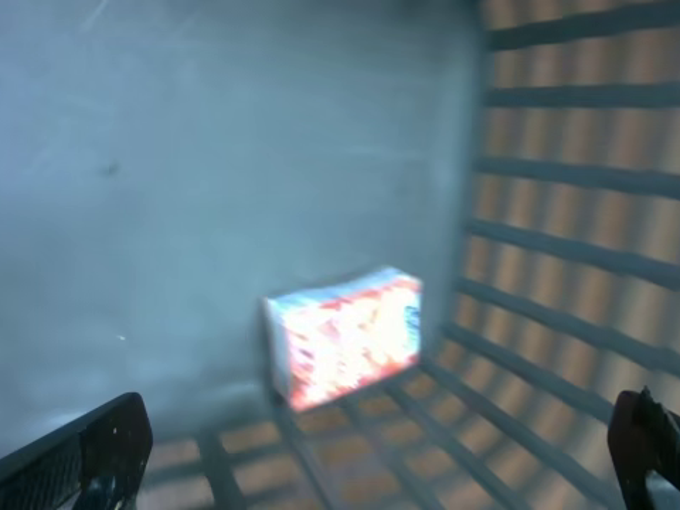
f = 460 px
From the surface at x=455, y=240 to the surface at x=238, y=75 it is 146 mm.
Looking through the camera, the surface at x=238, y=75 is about 197 mm away.
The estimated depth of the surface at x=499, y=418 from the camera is 225 mm.
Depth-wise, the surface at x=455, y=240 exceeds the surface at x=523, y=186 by 36 mm.
